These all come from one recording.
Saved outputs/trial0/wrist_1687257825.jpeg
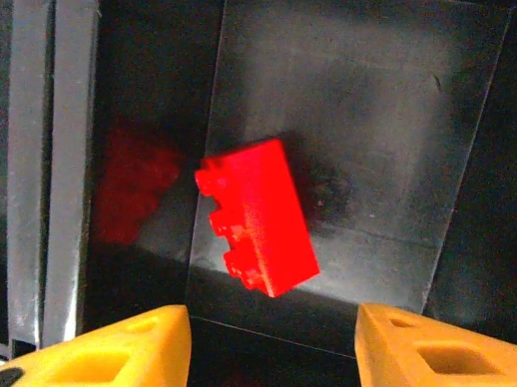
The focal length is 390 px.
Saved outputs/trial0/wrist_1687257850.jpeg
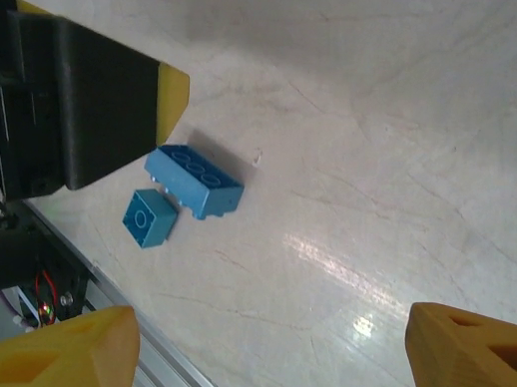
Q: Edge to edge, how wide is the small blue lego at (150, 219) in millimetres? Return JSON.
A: {"result_mm": 37}
